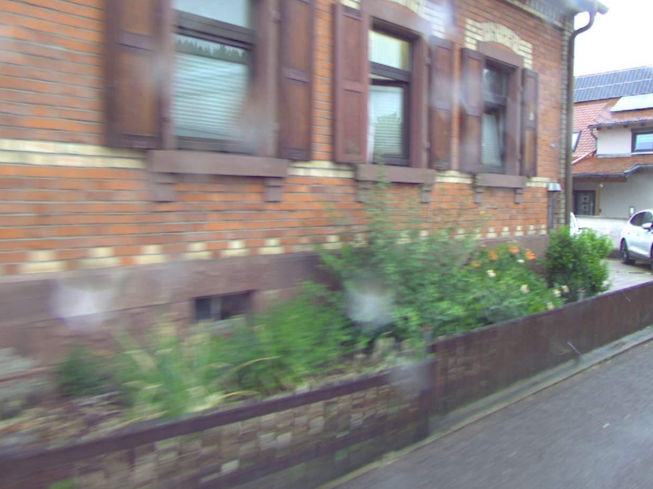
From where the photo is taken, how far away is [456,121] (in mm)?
6711

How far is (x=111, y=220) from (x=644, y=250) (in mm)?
14521

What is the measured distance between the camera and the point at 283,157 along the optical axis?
4768 mm

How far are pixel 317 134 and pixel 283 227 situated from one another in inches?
38.0

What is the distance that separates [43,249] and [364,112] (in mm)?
3313

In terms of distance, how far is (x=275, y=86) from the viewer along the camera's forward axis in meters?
4.71

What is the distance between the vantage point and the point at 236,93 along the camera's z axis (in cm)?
469

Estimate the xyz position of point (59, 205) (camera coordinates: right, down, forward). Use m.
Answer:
(-1.83, -0.26, 3.53)

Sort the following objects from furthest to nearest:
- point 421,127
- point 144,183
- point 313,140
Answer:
point 421,127 → point 313,140 → point 144,183

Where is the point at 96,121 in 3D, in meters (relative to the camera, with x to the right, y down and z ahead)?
(-1.64, -0.84, 3.66)

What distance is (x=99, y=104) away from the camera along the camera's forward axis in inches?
144

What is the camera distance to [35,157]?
344cm

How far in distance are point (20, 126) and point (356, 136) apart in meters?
3.11

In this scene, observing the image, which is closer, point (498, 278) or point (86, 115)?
point (86, 115)

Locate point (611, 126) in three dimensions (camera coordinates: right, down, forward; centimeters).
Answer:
(1262, -506, 2364)

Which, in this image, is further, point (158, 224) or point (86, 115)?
point (158, 224)

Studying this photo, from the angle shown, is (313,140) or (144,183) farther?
(313,140)

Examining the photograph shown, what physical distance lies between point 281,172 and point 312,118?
648mm

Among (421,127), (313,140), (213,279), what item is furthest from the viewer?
(421,127)

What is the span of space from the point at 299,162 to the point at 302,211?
45 centimetres

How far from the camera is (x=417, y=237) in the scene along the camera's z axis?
206 inches

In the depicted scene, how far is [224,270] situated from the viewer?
442 centimetres

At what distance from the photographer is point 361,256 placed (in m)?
5.46
